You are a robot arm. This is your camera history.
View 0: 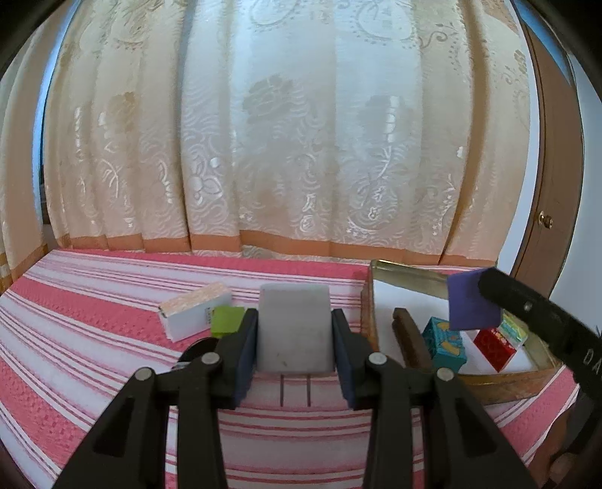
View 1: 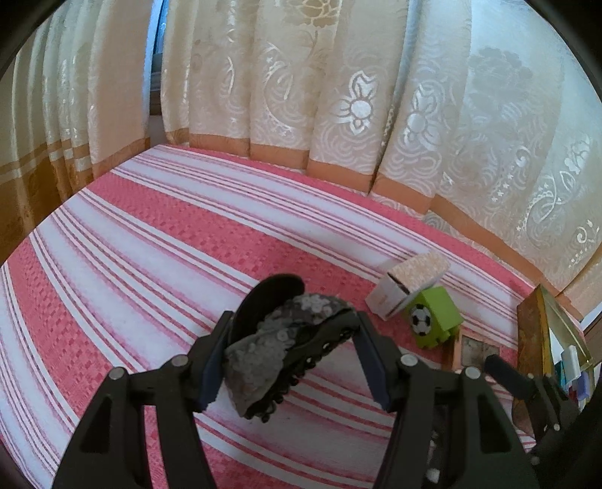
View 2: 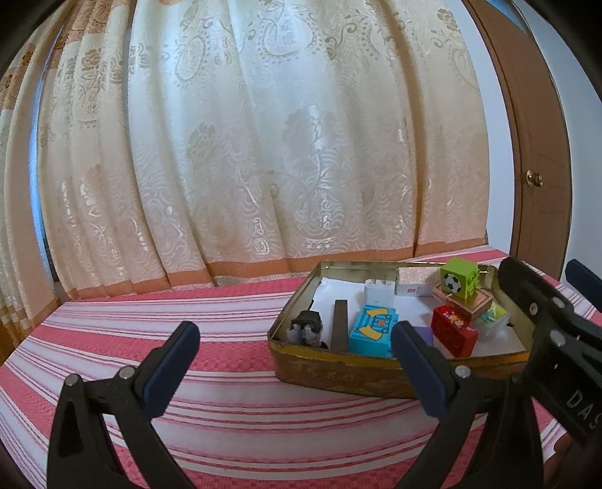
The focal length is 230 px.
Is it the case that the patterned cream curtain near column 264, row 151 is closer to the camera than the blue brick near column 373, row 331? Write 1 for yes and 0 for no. 0
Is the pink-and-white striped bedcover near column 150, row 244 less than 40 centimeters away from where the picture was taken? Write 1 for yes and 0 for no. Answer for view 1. 1
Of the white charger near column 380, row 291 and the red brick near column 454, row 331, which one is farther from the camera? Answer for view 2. The white charger.
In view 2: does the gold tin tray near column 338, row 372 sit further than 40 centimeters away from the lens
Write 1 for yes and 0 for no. 0
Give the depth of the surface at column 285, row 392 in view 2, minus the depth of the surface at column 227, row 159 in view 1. -13.4 centimeters.
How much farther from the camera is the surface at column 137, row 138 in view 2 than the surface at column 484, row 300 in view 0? 18.9 centimeters.
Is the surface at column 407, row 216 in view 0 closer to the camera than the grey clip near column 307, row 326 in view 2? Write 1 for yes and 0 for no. 0
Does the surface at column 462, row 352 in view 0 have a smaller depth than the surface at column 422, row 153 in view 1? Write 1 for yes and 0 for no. 1
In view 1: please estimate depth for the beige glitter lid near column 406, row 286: 14.5 centimeters.
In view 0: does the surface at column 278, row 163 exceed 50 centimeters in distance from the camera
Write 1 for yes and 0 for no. 0
